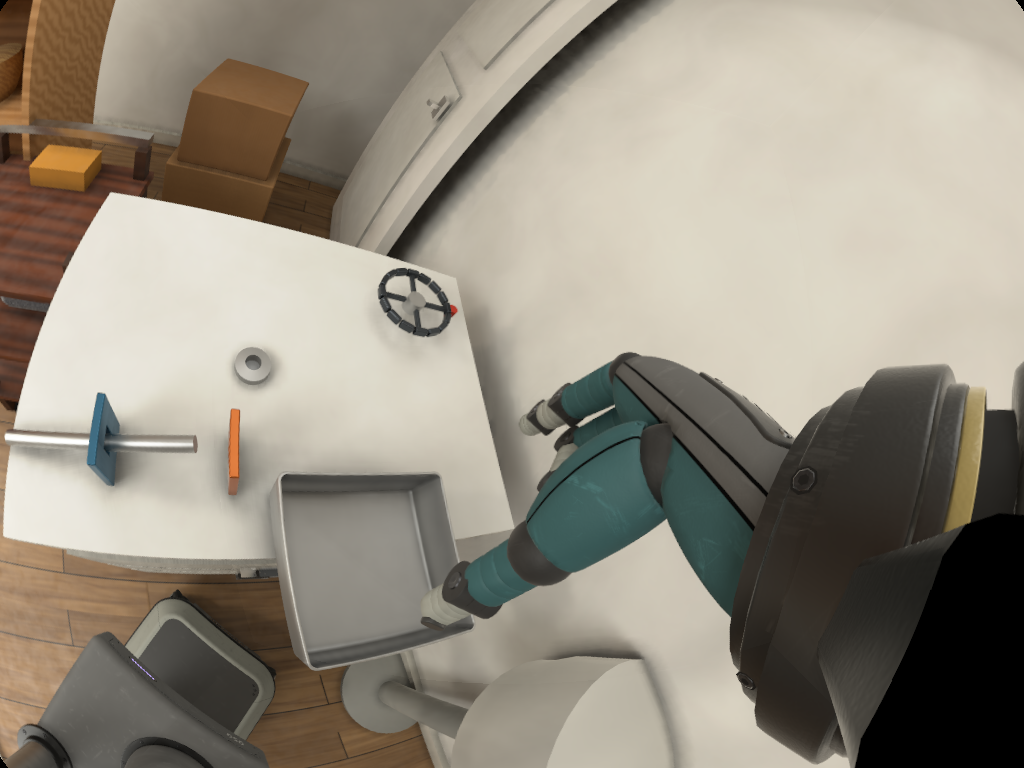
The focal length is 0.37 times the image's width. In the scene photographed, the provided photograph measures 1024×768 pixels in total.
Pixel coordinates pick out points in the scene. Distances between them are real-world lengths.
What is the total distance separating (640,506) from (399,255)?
5.297ft

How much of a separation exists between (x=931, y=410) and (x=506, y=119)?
54.13 inches

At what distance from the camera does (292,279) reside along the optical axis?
57.2 cm

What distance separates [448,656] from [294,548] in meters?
0.881

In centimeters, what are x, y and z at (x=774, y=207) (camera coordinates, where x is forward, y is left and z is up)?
(48.6, -43.9, 29.5)

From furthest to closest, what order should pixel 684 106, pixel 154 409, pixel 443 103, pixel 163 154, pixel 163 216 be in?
pixel 163 154 → pixel 443 103 → pixel 684 106 → pixel 163 216 → pixel 154 409

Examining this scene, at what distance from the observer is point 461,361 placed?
766 mm

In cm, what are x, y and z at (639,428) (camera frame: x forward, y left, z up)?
(7.8, -2.7, -1.0)

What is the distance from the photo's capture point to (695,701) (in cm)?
46.2

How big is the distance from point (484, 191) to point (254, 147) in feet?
3.043

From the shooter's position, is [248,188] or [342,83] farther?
[342,83]

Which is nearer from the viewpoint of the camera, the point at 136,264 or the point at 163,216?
the point at 136,264

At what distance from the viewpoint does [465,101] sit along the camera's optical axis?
3.119 ft

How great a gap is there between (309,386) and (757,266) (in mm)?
729

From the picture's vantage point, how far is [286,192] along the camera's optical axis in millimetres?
1810

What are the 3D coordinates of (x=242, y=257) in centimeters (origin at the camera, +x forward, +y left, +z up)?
(51.5, 46.1, 21.6)

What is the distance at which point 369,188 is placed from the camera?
143.9 cm

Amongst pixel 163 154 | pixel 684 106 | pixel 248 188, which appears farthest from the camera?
pixel 163 154

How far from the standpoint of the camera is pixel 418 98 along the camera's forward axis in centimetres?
124.1

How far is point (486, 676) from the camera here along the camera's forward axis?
851 millimetres

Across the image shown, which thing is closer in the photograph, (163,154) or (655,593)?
(655,593)

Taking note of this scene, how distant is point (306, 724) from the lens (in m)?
0.794

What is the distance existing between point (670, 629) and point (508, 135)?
136.4 centimetres
